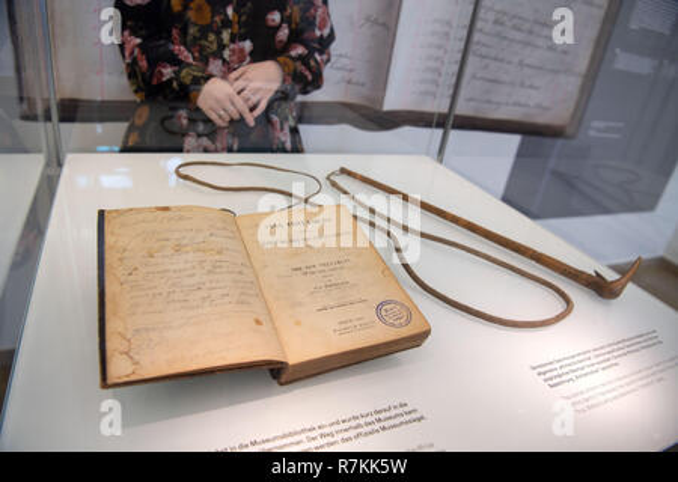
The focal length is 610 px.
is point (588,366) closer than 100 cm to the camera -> yes
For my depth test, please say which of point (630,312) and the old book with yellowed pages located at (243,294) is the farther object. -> Between point (630,312) and the old book with yellowed pages located at (243,294), the object deeper in the scene is point (630,312).
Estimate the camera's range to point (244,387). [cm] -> Point (244,387) appears at a camera distance of 51.4 cm.
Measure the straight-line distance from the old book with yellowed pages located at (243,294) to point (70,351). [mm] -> A string stretched from the old book with yellowed pages located at (243,294) to point (70,351) would measure 158 mm.
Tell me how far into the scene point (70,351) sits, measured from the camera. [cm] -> From where the picture was taken, point (70,351) is about 52.7 cm away.
